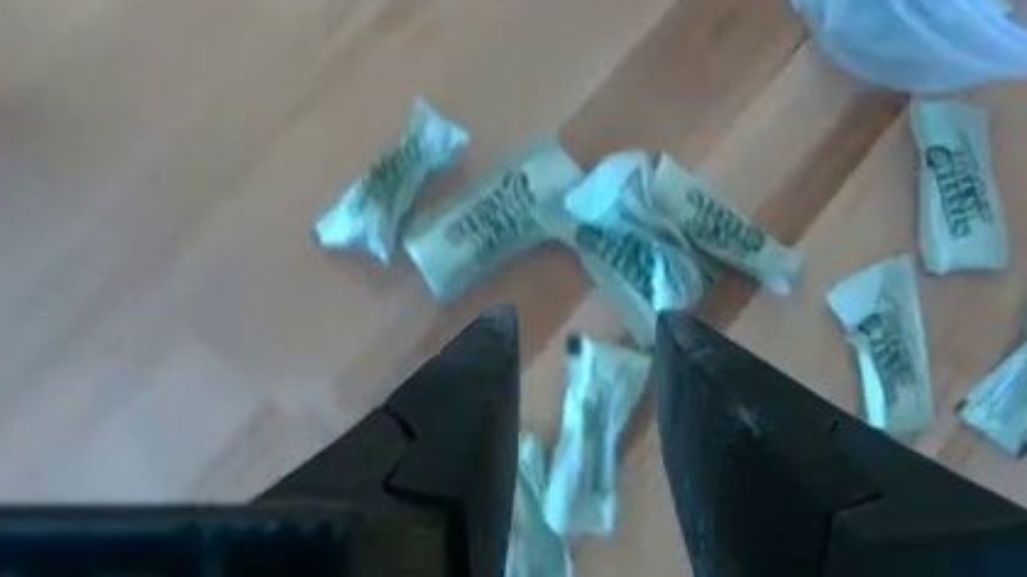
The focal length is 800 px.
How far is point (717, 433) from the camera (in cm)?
8.2
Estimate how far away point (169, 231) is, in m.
0.24
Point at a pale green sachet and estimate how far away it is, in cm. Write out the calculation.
Pixel: (358, 228)
Edges: (347, 249), (448, 123)
Apparent span = √((448 - 347)² + (249 - 123)²) = 161 px
True span ≈ 5.1 cm
Distance from the camera = focal length × true span / apparent span = 800 × 5.1 / 161 = 25.3 cm
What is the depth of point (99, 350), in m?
0.24
